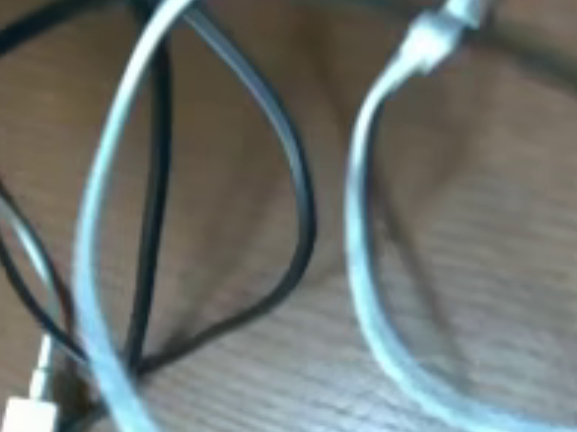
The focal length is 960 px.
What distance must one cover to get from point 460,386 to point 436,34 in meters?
0.079

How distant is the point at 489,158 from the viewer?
21.0 cm

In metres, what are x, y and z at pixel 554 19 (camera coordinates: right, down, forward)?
(0.056, -0.042, 0.204)

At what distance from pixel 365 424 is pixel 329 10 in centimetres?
9.7

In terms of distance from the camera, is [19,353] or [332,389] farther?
[19,353]

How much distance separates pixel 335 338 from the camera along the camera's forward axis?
226 mm

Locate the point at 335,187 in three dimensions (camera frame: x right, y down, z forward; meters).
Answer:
(0.011, -0.007, 0.226)

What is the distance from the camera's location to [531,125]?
20.6 centimetres

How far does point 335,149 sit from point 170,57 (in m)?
0.052

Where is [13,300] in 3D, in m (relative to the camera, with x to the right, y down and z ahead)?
(-0.077, 0.024, 0.270)

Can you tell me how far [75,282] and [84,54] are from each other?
6.1cm

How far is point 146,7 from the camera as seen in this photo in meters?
0.250

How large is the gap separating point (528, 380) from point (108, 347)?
4.36 inches

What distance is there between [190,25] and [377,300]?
0.084m

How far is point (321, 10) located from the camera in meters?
0.228

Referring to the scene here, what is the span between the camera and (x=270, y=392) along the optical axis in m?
0.234

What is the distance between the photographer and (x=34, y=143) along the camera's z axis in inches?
10.46

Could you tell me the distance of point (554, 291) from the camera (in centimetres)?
20.4

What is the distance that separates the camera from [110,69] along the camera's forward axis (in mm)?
255

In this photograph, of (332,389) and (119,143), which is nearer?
(332,389)
